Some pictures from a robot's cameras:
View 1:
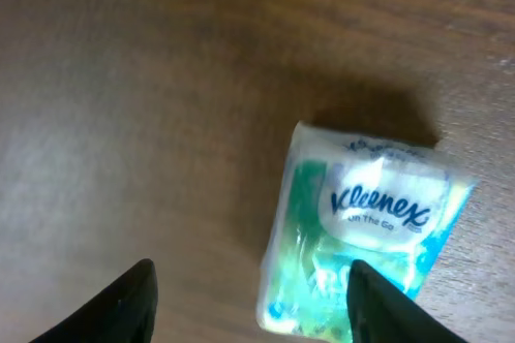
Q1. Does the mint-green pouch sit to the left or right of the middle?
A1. Right.

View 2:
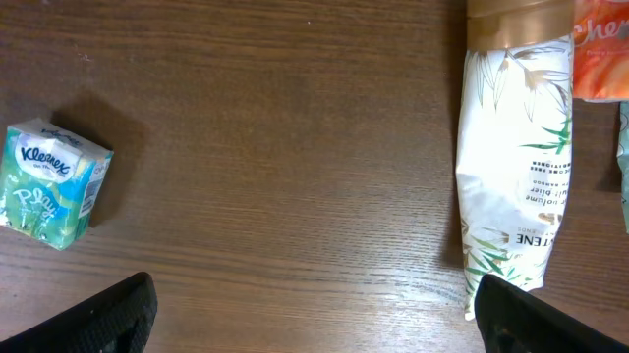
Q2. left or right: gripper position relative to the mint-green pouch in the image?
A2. Right.

